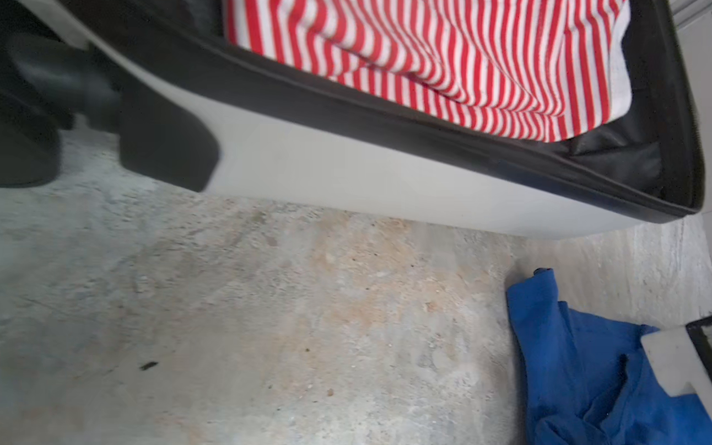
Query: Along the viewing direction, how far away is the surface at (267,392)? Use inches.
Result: The depth is 6.7 inches.
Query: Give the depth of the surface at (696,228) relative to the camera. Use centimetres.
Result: About 51.4 centimetres.
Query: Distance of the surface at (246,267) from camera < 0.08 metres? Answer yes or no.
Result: no
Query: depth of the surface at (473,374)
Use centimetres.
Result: It's roughly 23.7 centimetres from the lens.
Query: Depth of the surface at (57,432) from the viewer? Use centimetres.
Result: It's about 13.2 centimetres away.
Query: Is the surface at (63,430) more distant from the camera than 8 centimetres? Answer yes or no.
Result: yes
